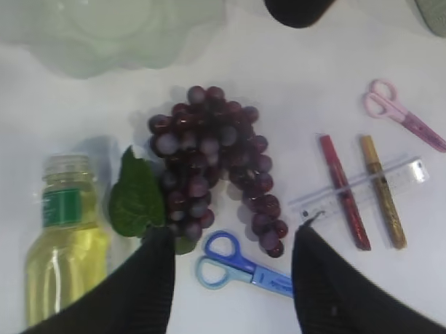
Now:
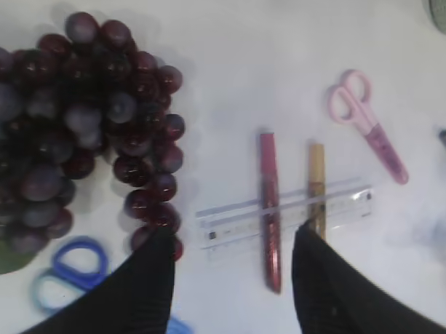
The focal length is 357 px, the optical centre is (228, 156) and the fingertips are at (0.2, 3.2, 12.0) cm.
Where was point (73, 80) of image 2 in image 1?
[198, 125]
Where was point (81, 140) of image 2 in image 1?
[210, 161]
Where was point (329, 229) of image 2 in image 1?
[395, 196]
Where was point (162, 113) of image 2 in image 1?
[252, 135]
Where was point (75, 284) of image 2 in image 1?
[223, 262]
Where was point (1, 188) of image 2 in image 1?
[176, 193]
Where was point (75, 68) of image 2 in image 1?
[198, 119]
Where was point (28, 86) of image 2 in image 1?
[179, 132]
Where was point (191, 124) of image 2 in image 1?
[271, 139]
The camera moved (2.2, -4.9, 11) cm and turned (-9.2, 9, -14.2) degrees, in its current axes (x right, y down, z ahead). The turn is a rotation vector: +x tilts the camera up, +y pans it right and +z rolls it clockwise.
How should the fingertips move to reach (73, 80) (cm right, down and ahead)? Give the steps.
In image 1: (198, 125)
Lens distortion: small
Without the rotation = (198, 125) rotated by (9.2, -9, 14.2) degrees = (155, 51)
Parallax in x = 155 − 73 = 82 px
Pixels from centre = 155 − 228 = -73 px
Depth = (focal length × move right − pixels from centre × move ahead) ÷ parallax = (357 × 2.2 − (-73) × 11) ÷ 82 = (785.4 − (-803)) ÷ 82 = 1588.4 ÷ 82 = 19.4 cm
Right of the camera = (x − centre x) × depth ÷ focal length = (73 − 228) × 19.4 ÷ 357 = -8.4 cm
Down from the camera = (y − centre y) × depth ÷ focal length = (80 − 156) × 19.4 ÷ 357 = -4.1 cm
From the fingertips = (right, down, depth) − fingertips = (-8.4, -4.1, 19.4) − (0.2, 3.2, 12.0) = (-8.6, -7.3, 7.4) cm
Between the fingers? no
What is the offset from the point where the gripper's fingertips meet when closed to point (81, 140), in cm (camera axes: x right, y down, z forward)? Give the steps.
In image 1: (210, 161)
Lens distortion: small
Without the rotation = (210, 161) rotated by (9.2, -9, 14.2) degrees = (159, 91)
Parallax in x = 159 − 81 = 78 px
Pixels from centre = 159 − 228 = -69 px
Depth = (focal length × move right − pixels from centre × move ahead) ÷ parallax = (357 × 2.2 − (-69) × 11) ÷ 78 = (785.4 − (-759)) ÷ 78 = 1544.4 ÷ 78 = 19.8 cm
Right of the camera = (x − centre x) × depth ÷ focal length = (81 − 228) × 19.8 ÷ 357 = -8.2 cm
Down from the camera = (y − centre y) × depth ÷ focal length = (140 − 156) × 19.8 ÷ 357 = -0.9 cm
From the fingertips = (right, down, depth) − fingertips = (-8.2, -0.9, 19.8) − (0.2, 3.2, 12.0) = (-8.4, -4.1, 7.8) cm
Between the fingers? no
